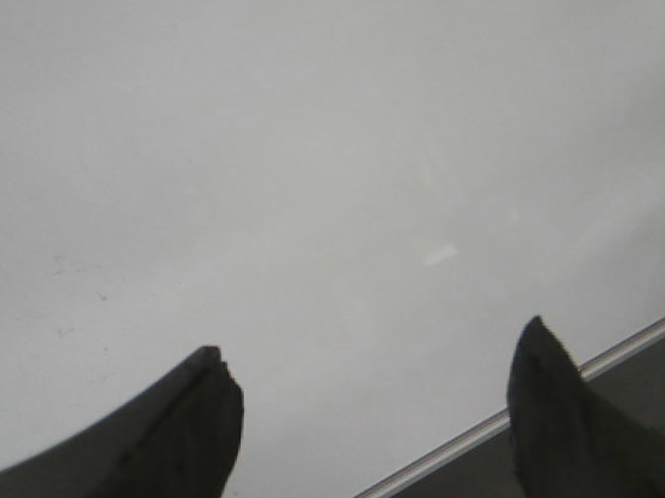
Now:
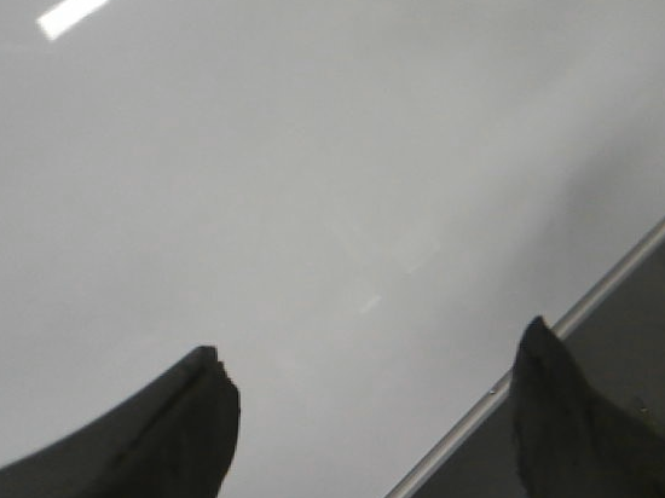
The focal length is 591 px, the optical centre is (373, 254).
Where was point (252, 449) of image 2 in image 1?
[337, 366]
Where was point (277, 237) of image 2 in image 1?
[417, 164]
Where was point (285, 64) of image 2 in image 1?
out of view
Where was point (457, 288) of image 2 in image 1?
[572, 259]
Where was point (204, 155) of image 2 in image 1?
[372, 61]
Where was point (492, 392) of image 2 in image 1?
hidden
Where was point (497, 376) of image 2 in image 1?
[582, 357]
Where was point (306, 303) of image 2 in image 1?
[425, 238]
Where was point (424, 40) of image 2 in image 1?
out of view
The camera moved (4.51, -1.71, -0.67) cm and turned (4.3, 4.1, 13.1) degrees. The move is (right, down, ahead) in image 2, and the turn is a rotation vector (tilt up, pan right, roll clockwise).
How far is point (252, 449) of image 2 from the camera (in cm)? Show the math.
Match in image 1: (337, 366)
Lens distortion: small
Without the rotation = (337, 366) rotated by (-4.3, -4.1, -13.1) degrees = (326, 423)
Disparity in x = 326 - 252 = 74 px
Pixels from centre = 326 - 373 = -47 px
Depth = (focal length · move right - pixels from centre · move ahead) / disparity = (591 · 4.51 - (-47) · (-0.67)) / 74 = (2665.41 - 31.49) / 74 = 2633.92 / 74 = 35.6 cm
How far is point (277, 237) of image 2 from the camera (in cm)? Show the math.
Match in image 1: (417, 164)
Lens distortion: small
Without the rotation = (417, 164) rotated by (-4.3, -4.1, -13.1) degrees = (358, 206)
Disparity in x = 358 - 277 = 81 px
Pixels from centre = 358 - 373 = -15 px
Depth = (focal length · move right - pixels from centre · move ahead) / disparity = (591 · 4.51 - (-15) · (-0.67)) / 81 = (2665.41 - 10.05) / 81 = 2655.36 / 81 = 32.8 cm
